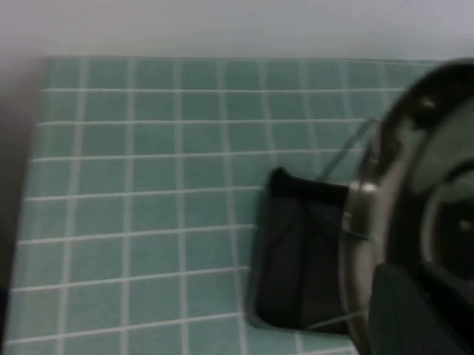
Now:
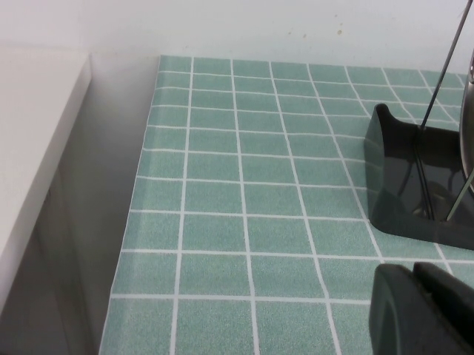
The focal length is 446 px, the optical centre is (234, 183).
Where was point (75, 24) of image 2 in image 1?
out of view
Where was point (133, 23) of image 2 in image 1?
[4, 30]
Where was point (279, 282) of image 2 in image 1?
out of view
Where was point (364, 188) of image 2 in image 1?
[248, 268]
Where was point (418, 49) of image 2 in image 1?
[341, 42]
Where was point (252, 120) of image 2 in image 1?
[146, 171]
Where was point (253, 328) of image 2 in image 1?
out of view
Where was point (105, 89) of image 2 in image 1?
out of view
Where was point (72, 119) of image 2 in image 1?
out of view
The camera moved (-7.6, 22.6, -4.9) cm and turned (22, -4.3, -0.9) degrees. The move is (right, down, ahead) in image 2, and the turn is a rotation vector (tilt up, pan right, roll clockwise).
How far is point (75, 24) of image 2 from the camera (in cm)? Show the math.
Same point in image 1: out of view, so can't triangulate
Depth ≈ 55.6 cm
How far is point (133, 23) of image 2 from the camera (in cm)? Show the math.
Same point in image 1: (4, 30)
Lens distortion: small
Corrected for the turn = (4, 30) rotated by (-22, 4.3, 0.9) degrees = (57, 206)
Disparity in y = 206 - 23 = 183 px
Pixels from centre = 206 - 183 = 23 px
Depth = (focal length · move down - pixels from centre · move ahead) / disparity = (446 · 22.6 - 23 · (-4.9)) / 183 = (10079.6 - (-112.7)) / 183 = 10192.3 / 183 = 55.7 cm
